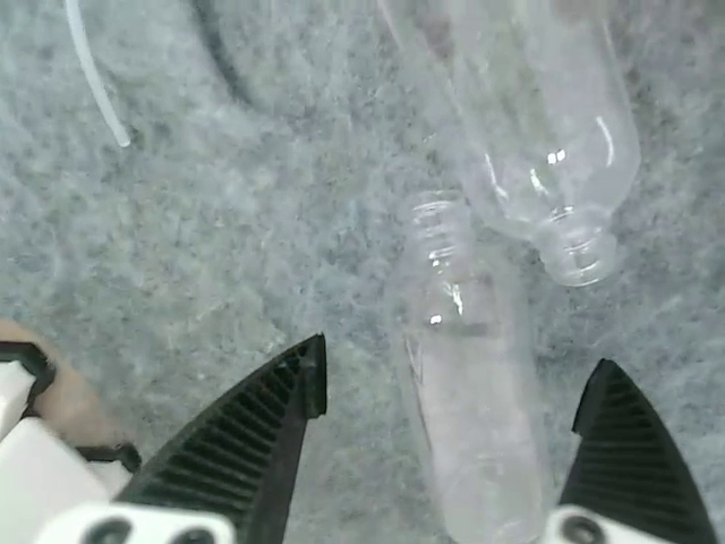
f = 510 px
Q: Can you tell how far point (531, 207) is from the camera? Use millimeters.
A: Point (531, 207) sits about 159 millimeters away.
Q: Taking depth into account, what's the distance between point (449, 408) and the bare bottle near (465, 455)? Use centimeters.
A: Around 2.4 centimeters.
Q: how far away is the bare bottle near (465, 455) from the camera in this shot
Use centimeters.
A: Depth: 20.2 centimeters.
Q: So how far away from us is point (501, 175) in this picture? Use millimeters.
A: It's roughly 154 millimeters from the lens.
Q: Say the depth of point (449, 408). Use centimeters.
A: Somewhere near 19.3 centimeters.
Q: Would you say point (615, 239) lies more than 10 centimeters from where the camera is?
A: yes
